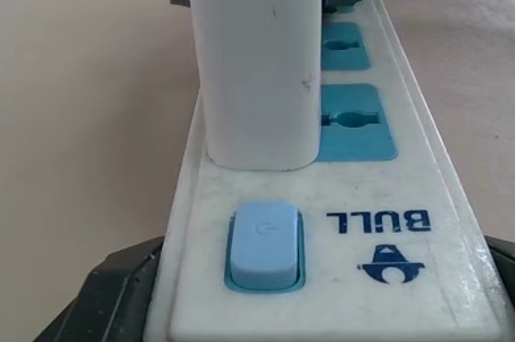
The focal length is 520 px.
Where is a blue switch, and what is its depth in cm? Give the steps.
Position in the image: (265, 237)
Edges: (229, 246), (299, 246)
Size in pixels = 299 − 229 = 70 px
Physical size ≈ 1.1 cm
Depth = focal length × physical size / size in pixels = 520 × 1.1 / 70 = 8.2 cm
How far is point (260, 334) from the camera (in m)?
0.08
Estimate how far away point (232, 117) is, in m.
0.10
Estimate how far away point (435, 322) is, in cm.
7.6
